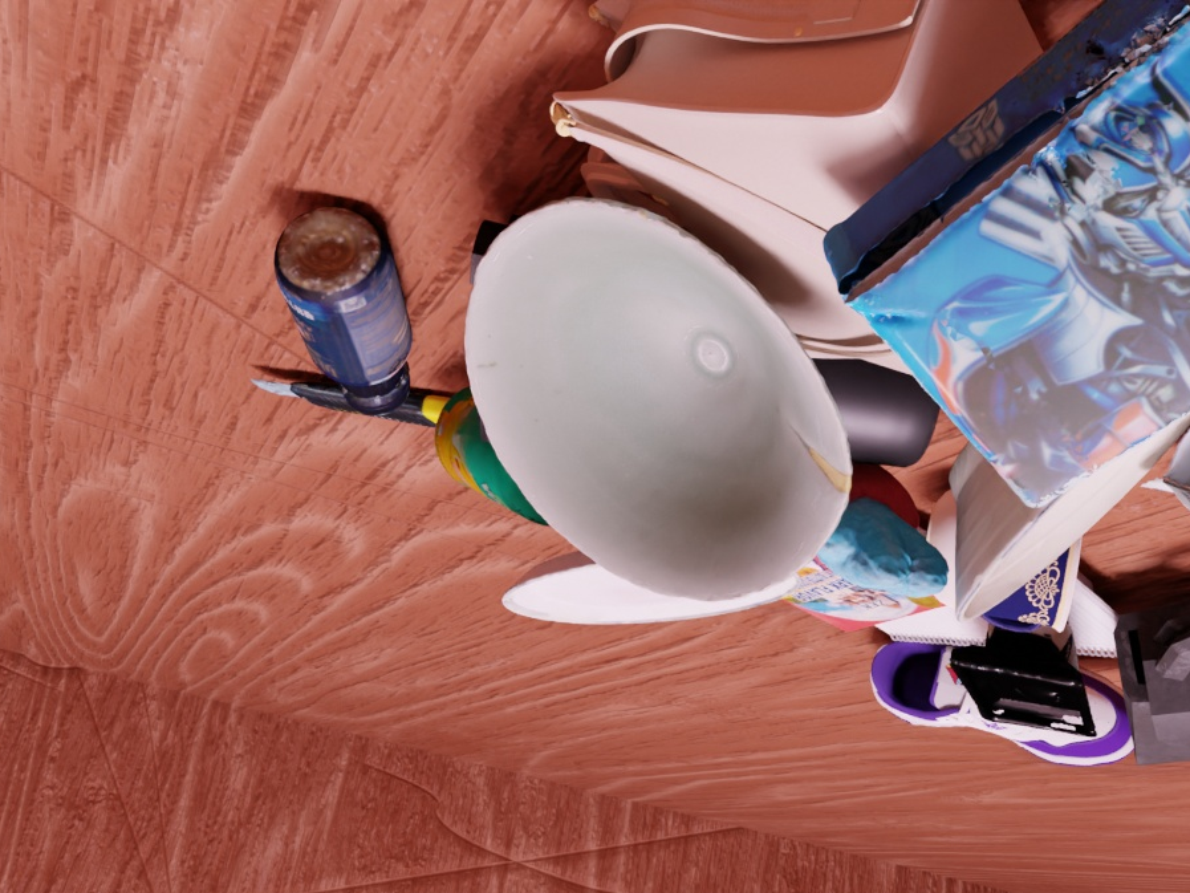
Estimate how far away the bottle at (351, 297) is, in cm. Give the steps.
Opposite edges: (307, 212), (395, 409)
Real size parallel to the image plane ≈ 11.5 cm
Size in pixels = sqrt((395 - 307)^2 + (409 - 212)^2) = 216 px
Focal length ≈ 1220 px
Depth = focal length * real size / size in pixels = 1220 * 11.5 / 216 = 65.0 cm
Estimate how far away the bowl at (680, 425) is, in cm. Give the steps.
Opposite edges: (494, 239), (813, 558)
Real size parallel to the image plane ≈ 18.2 cm
Size in pixels = sqrt((813 - 494)^2 + (558 - 239)^2) = 451 px
Depth = focal length * real size / size in pixels = 1220 * 18.2 / 451 = 49.2 cm
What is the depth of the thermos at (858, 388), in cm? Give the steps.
Opposite edges: (470, 267), (931, 436)
Real size parallel to the image plane ≈ 23.4 cm
Size in pixels = sqrt((931 - 470)^2 + (436 - 267)^2) = 491 px
Depth = focal length * real size / size in pixels = 1220 * 23.4 / 491 = 58.1 cm
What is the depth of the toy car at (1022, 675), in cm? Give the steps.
Opposite edges: (949, 666), (1085, 688)
Real size parallel to the image plane ≈ 10.2 cm
Size in pixels = sqrt((1085 - 949)^2 + (688 - 666)^2) = 138 px
Depth = focal length * real size / size in pixels = 1220 * 10.2 / 138 = 90.2 cm
